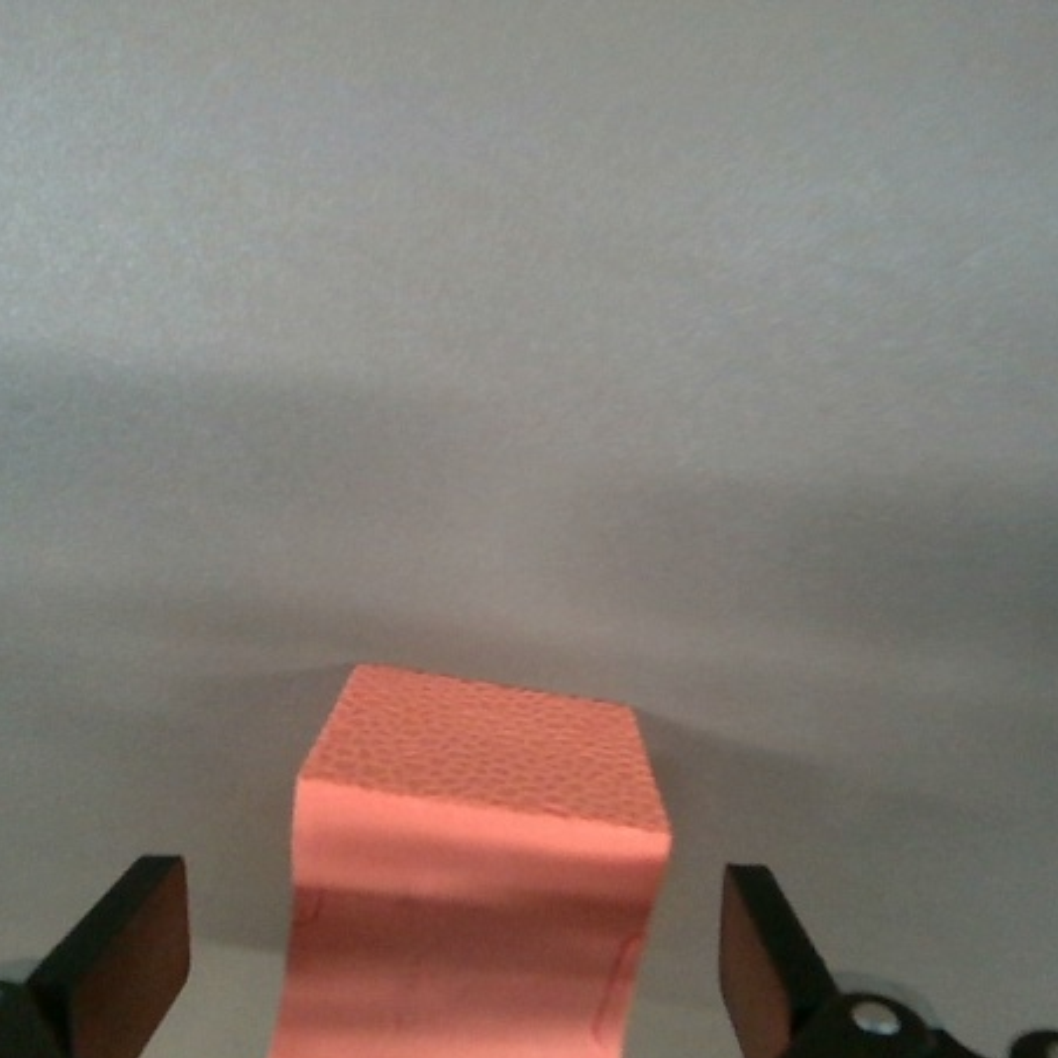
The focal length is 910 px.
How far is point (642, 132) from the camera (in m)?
0.169
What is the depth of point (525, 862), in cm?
13.7
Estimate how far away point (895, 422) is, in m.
0.179
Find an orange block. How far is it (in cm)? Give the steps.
Location: (483, 841)
Opposite edges: (295, 889), (644, 928)
Size in pixels = sqrt((644 - 295)^2 + (928 - 889)^2) = 351 px
Real size: about 5.4 cm
Distance from the camera = focal length * real size / size in pixels = 910 * 5.4 / 351 = 14.0 cm
